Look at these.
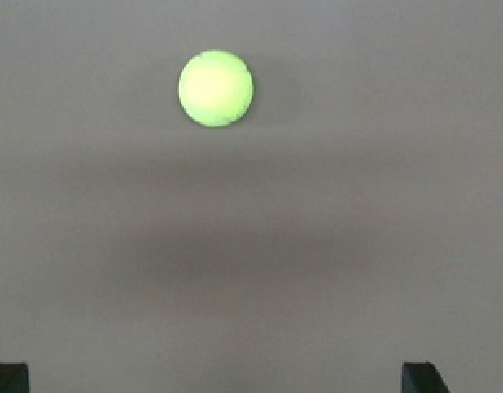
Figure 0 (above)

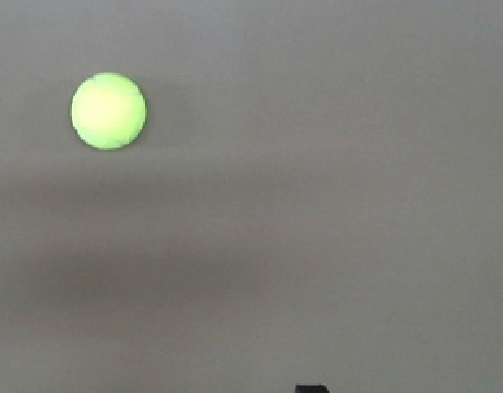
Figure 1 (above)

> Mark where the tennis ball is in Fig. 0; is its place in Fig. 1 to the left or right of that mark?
Left.
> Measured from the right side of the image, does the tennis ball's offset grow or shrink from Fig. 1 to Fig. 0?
Shrink.
